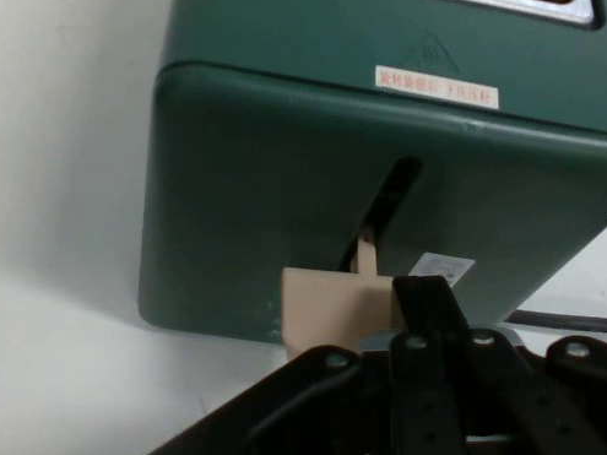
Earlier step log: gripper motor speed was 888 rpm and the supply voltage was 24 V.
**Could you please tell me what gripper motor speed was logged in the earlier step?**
888 rpm.

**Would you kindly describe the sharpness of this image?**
Somewhat soft and slightly blurry.

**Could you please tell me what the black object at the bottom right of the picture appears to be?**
It appears to be part of a robotic gripper.

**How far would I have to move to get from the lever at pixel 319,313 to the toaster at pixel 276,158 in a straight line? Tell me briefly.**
Close to 4.7cm.

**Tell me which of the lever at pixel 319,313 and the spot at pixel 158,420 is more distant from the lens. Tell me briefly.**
The spot at pixel 158,420 is further away.

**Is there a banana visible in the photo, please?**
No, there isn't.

